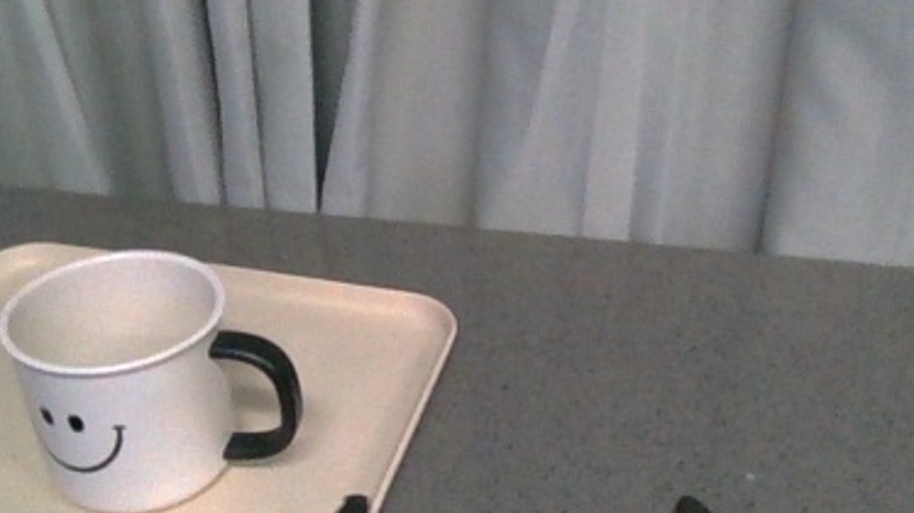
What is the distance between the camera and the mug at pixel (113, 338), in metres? 0.462 m
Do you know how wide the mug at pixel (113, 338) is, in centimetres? 9.7 cm
